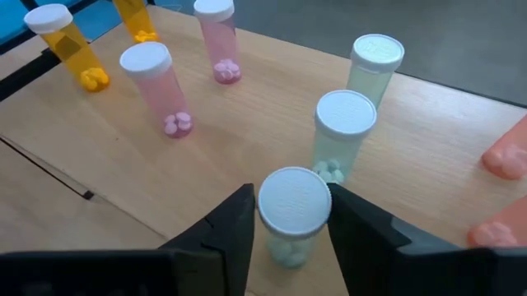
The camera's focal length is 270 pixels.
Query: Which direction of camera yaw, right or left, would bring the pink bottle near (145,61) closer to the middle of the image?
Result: left
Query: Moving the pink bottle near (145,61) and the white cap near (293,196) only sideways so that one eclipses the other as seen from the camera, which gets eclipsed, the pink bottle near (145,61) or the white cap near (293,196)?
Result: the pink bottle
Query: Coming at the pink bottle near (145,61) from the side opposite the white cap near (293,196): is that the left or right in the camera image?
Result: left
